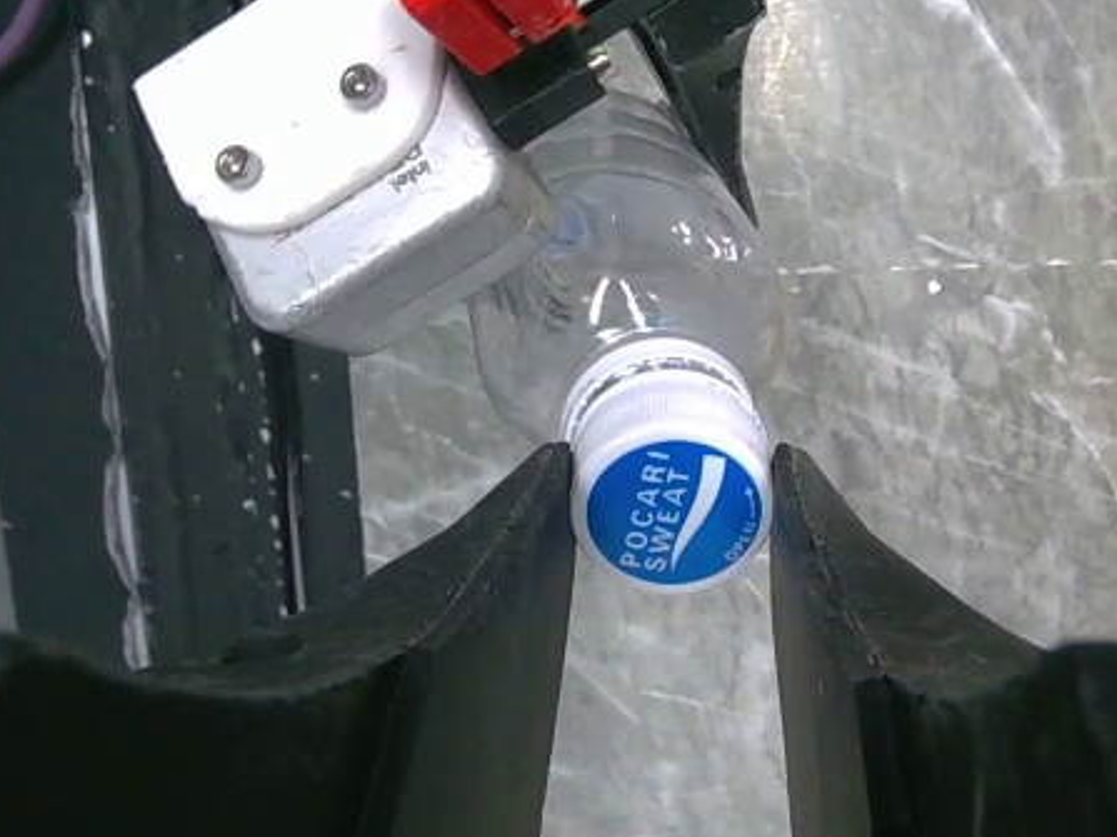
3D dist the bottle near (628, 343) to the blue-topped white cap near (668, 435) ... 2.7 centimetres
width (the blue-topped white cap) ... 2.6 centimetres
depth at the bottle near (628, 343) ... 15.4 centimetres
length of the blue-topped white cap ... 3.8 centimetres
